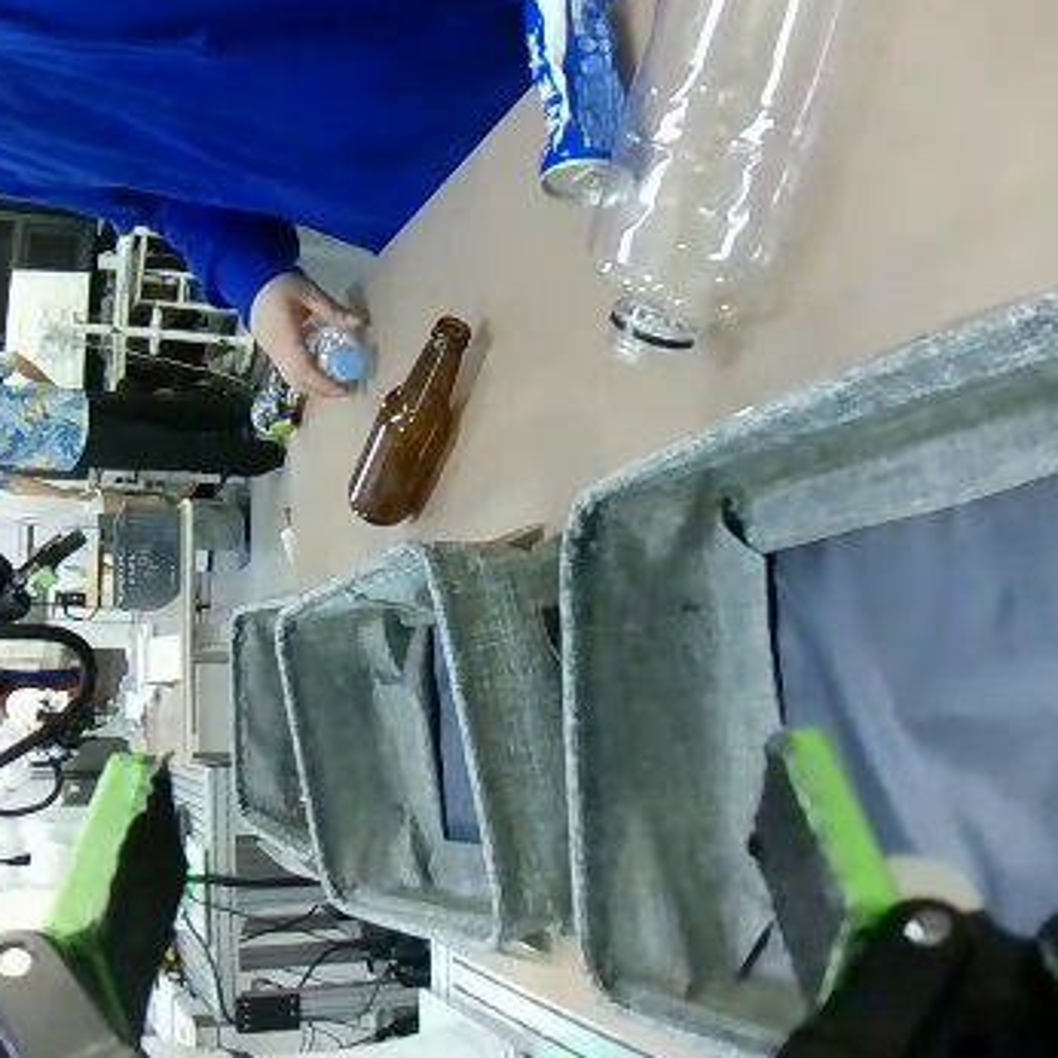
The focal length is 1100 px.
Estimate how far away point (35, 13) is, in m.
0.686
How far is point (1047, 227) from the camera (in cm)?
33.6
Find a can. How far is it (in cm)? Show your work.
Position in the image: (576, 84)
Edges: (535, 93), (626, 83)
Size in the image = sqrt((626 - 535)^2 + (93 - 83)^2) = 92 px
Actual size ≈ 5.2 cm
Depth = focal length * actual size / size in the image = 1100 * 5.2 / 92 = 62.2 cm
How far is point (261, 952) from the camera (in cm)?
247.6
